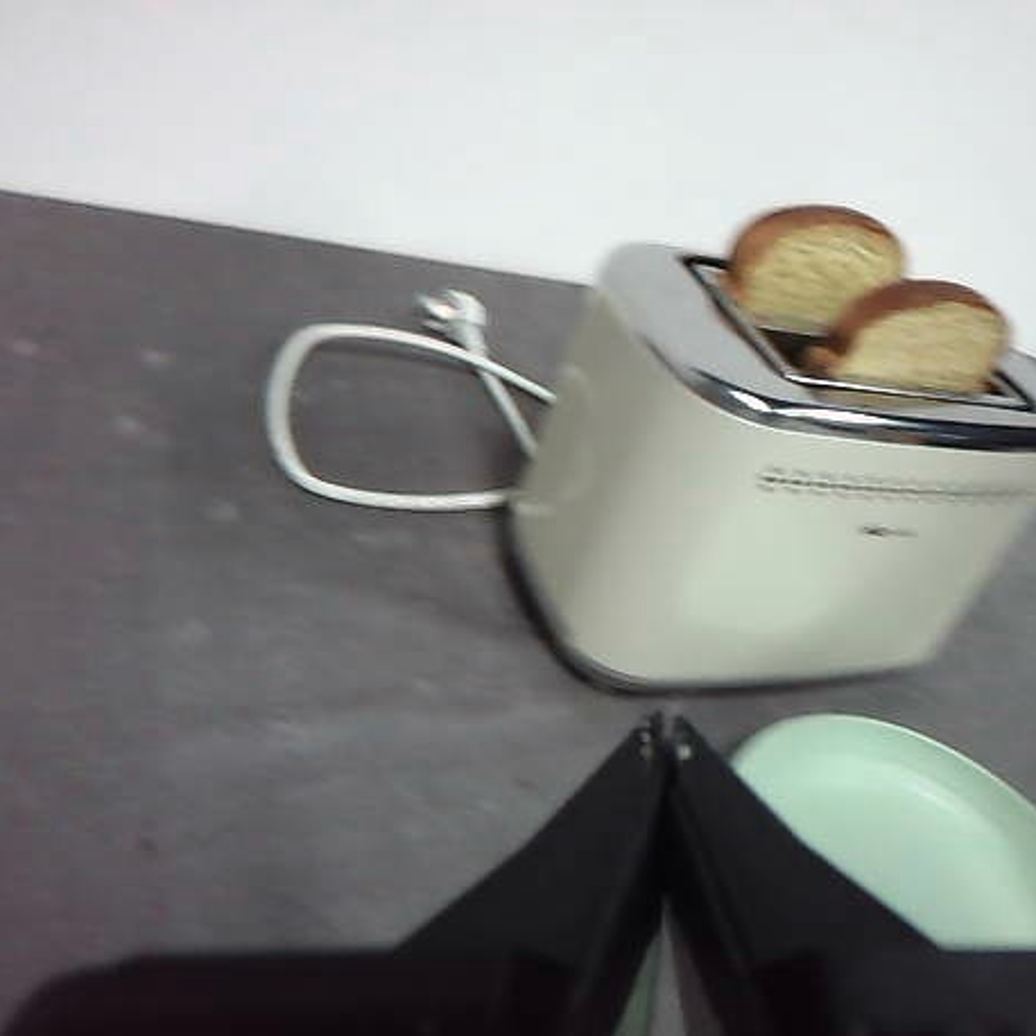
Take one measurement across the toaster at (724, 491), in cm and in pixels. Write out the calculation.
True size ≈ 24.5 cm
Opposite edges: (540, 434), (990, 574)
Size in the image = √((990 − 540)² + (574 − 434)²) = 471 px
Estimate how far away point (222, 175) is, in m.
0.734
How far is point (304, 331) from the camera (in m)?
0.674
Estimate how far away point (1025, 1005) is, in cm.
5.3
